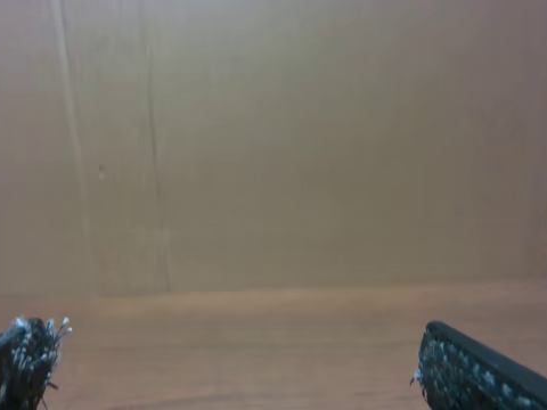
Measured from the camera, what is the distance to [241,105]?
0.585 m

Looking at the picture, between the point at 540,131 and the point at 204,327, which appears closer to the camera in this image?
the point at 204,327

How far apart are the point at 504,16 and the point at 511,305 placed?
0.426 meters

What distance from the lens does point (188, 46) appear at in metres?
0.562

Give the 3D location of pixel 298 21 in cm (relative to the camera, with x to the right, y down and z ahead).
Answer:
(3.6, -27.8, 55.9)

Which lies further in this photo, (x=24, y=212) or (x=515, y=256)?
(x=515, y=256)

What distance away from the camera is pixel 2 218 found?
615mm

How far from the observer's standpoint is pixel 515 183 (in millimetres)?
628

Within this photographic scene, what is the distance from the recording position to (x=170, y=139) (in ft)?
1.951

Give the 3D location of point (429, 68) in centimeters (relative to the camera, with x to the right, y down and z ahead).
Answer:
(23.6, -20.8, 58.2)

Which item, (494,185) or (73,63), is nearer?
(73,63)

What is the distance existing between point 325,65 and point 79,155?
42.8 cm

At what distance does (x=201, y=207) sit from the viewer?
622 mm

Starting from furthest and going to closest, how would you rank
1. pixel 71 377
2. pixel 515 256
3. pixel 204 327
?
pixel 515 256, pixel 204 327, pixel 71 377

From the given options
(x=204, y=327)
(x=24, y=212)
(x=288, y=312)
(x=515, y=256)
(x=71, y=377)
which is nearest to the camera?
(x=71, y=377)

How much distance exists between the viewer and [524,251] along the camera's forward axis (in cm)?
65.5

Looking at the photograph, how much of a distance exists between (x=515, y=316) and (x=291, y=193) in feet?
1.191

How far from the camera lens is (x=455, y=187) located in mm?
626

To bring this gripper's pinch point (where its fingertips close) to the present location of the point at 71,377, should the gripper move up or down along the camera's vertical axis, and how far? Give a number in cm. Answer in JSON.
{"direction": "down", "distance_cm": 18.0}

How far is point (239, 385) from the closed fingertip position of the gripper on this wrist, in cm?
36.8

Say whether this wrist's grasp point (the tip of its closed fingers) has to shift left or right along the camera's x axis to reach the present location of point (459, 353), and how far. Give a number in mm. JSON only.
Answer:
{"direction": "right", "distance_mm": 49}

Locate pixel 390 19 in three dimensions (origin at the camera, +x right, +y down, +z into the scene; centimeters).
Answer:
(17.3, -27.7, 56.4)

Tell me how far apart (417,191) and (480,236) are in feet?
0.440

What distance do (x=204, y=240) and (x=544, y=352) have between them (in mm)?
484

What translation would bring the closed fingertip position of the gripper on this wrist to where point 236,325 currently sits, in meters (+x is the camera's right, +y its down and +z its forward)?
(-0.047, 0.143, 0.448)

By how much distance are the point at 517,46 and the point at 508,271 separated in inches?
14.28

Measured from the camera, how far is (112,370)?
0.447m
